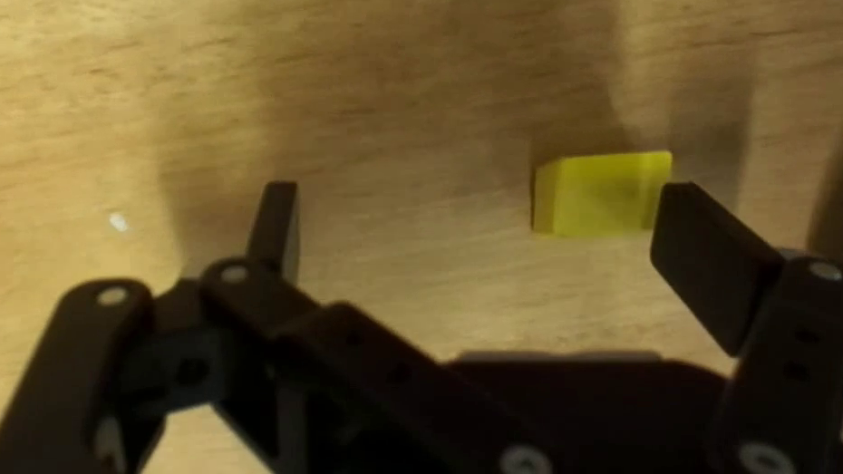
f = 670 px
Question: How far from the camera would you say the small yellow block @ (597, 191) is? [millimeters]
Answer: It's 158mm away.

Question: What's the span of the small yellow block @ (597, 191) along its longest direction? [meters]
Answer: My estimate is 0.029m.

